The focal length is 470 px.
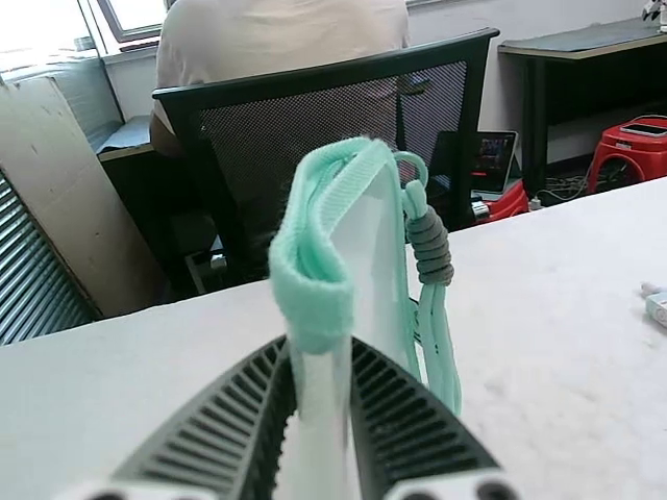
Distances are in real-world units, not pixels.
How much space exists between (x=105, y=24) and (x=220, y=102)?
4.194ft

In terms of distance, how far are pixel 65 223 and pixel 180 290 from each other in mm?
516

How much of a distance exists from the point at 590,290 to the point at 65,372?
39.0 centimetres

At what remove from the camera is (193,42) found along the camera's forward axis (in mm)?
685

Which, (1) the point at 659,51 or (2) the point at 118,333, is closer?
(2) the point at 118,333

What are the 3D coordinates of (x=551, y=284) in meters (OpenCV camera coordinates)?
(0.150, 0.023, 0.323)

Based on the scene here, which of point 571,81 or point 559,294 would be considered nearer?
point 559,294

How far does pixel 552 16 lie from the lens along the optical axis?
1.68m

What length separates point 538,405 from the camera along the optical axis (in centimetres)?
25.0

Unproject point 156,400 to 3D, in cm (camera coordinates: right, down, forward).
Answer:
(-11.7, 10.0, 31.6)

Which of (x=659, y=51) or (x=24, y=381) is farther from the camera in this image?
(x=659, y=51)

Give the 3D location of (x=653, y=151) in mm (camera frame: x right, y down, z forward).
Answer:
(929, -288, 1361)

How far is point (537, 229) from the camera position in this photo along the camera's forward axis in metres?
0.38

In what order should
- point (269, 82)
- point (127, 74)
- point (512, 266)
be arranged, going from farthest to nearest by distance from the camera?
point (127, 74) → point (269, 82) → point (512, 266)

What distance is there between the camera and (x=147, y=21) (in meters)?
1.66

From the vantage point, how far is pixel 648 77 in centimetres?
176.6

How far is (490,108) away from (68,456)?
6.002 feet

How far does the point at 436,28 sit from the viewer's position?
5.433 feet

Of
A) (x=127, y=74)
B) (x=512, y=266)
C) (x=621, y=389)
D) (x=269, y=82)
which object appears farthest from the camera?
(x=127, y=74)

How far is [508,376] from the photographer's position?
0.27 meters

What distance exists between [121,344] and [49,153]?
2.519 feet

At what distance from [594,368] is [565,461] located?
0.06m

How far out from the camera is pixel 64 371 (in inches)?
14.68
